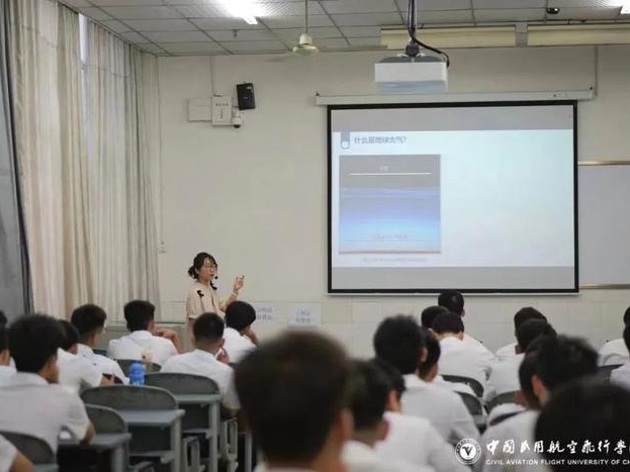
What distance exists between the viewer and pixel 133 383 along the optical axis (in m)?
4.71

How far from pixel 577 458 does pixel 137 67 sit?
7785 mm

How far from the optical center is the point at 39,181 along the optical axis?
6.66 meters

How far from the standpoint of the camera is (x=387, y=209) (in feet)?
28.2

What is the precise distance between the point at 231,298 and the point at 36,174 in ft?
6.62

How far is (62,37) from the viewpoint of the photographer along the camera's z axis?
7.16 meters

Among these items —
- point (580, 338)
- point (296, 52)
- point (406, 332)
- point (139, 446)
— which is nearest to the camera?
point (580, 338)

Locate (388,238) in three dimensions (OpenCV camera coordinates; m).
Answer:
(0.70, 0.02, 8.57)

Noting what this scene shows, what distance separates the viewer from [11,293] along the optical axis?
6.11 meters

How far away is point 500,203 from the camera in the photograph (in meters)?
8.50

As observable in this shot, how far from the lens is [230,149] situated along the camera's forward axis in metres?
8.91

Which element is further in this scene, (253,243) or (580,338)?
(253,243)

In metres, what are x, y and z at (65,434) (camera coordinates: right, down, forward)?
(-0.94, 0.75, 3.39)

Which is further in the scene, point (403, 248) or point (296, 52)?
point (403, 248)

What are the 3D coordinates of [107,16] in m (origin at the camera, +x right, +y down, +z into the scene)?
(-1.72, -1.82, 7.46)

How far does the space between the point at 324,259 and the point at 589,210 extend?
2.52 meters

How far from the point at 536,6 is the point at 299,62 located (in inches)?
96.3

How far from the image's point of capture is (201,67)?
8.95m

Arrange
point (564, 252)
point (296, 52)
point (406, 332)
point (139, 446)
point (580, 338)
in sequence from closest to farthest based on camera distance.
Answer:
point (580, 338), point (406, 332), point (139, 446), point (296, 52), point (564, 252)

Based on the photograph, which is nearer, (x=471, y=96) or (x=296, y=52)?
(x=296, y=52)

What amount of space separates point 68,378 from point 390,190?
478 centimetres

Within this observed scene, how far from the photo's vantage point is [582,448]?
1514mm

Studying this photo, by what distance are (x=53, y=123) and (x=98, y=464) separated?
13.0ft
